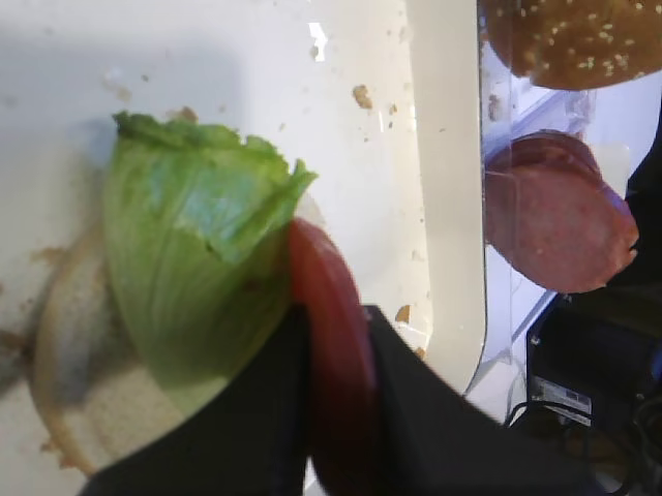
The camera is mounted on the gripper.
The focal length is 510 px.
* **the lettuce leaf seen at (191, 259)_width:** 42 millimetres
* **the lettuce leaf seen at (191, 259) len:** 63 millimetres
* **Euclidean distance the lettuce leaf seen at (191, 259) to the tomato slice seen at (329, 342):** 35 millimetres
